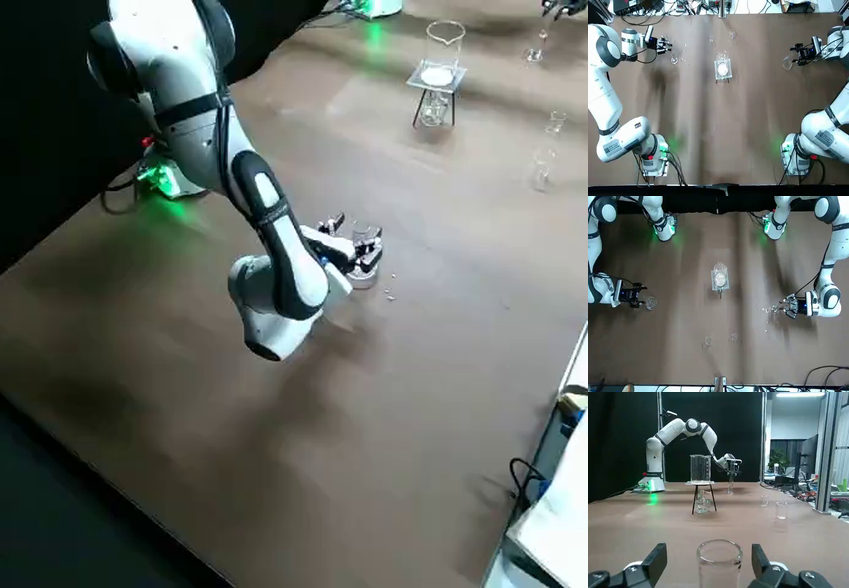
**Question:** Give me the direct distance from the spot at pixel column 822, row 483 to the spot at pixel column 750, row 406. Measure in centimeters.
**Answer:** They're about 137cm apart.

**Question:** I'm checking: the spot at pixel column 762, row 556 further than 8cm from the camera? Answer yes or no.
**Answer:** Yes

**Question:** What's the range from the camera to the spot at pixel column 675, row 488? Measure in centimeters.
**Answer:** I'd say 139cm.

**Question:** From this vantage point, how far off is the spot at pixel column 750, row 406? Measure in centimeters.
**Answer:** The camera is 171cm from the spot at pixel column 750, row 406.

